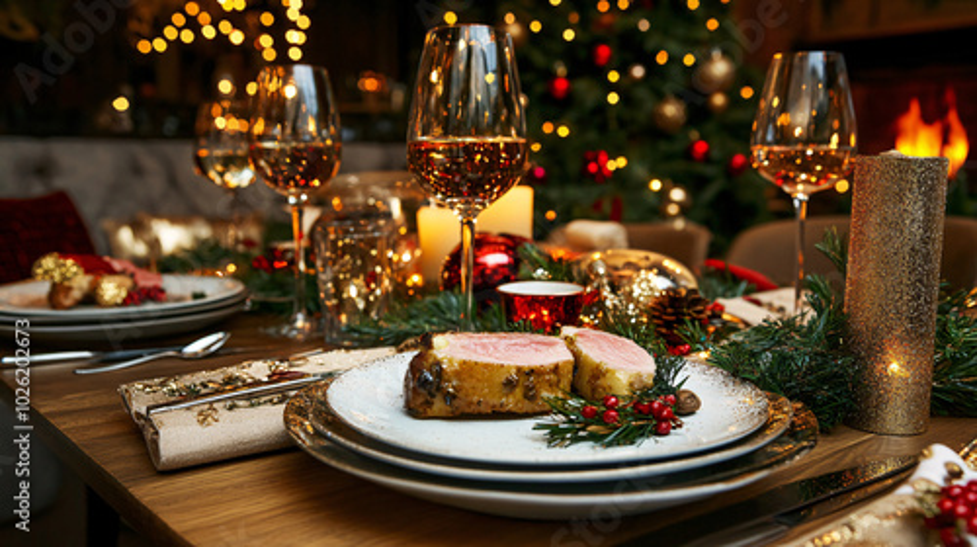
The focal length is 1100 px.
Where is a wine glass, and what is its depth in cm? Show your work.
Pixel: (466, 131)
Opposite edges: (466, 26), (466, 327)
Size in pixels = 327 - 26 = 301 px
Real size ≈ 21.4 cm
Distance = focal length * real size / size in pixels = 1100 * 21.4 / 301 = 78.2 cm
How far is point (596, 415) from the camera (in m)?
0.60
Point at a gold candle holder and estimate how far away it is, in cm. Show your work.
Pixel: (895, 288)
Opposite edges: (890, 432), (897, 153)
Size in pixels = sqrt((897 - 890)^2 + (432 - 153)^2) = 279 px
Real size ≈ 17.2 cm
Distance = focal length * real size / size in pixels = 1100 * 17.2 / 279 = 67.8 cm
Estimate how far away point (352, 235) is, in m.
1.01
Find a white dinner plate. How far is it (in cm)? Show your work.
Pixel: (552, 491)
Opposite edges: (290, 432), (802, 456)
Size in pixels = sqrt((802 - 290)^2 + (456 - 432)^2) = 513 px
Real size ≈ 25.0 cm
Distance = focal length * real size / size in pixels = 1100 * 25.0 / 513 = 53.6 cm
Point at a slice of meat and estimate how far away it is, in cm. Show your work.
Pixel: (487, 374)
Opposite edges: (405, 381), (571, 366)
Size in pixels = sqrt((571 - 405)^2 + (381 - 366)^2) = 167 px
Real size ≈ 9.3 cm
Distance = focal length * real size / size in pixels = 1100 * 9.3 / 167 = 61.3 cm
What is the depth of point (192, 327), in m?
1.01
